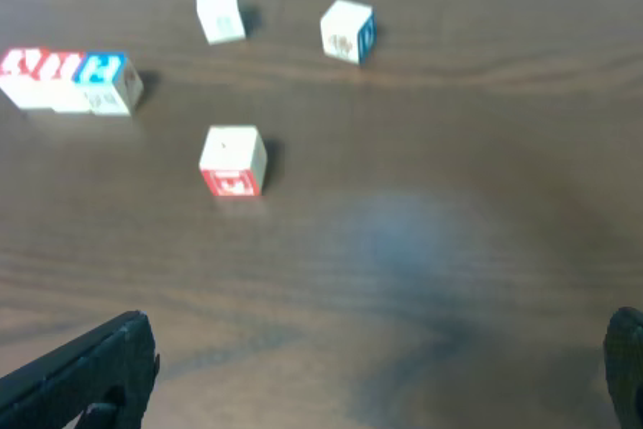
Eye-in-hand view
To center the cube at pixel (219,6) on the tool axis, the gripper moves 5in left and 2in up.
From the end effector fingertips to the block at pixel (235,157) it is 8in.
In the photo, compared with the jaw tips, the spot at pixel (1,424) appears lower.
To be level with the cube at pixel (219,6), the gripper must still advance 12in.
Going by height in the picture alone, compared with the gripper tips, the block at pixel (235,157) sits higher.
